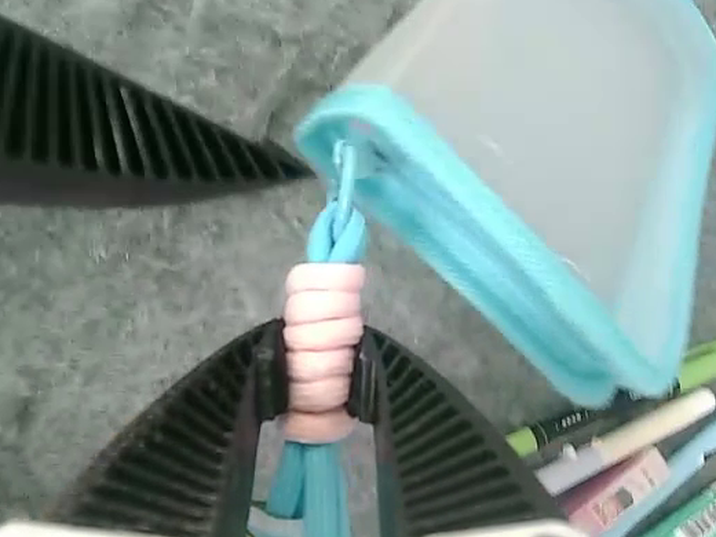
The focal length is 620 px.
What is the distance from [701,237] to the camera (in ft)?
1.002

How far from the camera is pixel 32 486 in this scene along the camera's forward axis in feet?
0.849

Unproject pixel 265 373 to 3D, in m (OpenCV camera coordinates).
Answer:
(-0.017, 0.020, 0.117)

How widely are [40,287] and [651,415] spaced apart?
279 millimetres

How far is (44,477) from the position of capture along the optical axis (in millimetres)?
260

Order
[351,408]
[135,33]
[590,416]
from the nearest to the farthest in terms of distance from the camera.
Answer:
1. [351,408]
2. [135,33]
3. [590,416]

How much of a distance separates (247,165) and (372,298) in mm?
165

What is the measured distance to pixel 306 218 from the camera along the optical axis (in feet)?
0.888

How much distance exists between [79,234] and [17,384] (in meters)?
0.065

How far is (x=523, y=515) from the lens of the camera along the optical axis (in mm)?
83

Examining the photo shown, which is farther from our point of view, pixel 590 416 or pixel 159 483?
pixel 590 416

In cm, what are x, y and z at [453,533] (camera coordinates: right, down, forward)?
(1.2, 3.4, 8.0)

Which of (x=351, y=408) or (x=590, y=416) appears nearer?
(x=351, y=408)

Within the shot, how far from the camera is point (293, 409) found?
0.415 ft

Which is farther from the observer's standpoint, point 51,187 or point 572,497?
point 572,497

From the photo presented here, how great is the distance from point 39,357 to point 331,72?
0.558 ft

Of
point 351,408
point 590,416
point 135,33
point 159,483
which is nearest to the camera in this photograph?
point 159,483

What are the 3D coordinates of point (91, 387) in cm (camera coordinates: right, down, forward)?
(-11.0, 4.9, 26.0)

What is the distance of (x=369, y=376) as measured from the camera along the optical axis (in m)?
0.122

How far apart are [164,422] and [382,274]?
0.611 feet

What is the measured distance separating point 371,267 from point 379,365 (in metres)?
0.160

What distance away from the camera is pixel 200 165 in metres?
0.111

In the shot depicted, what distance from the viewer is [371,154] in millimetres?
163
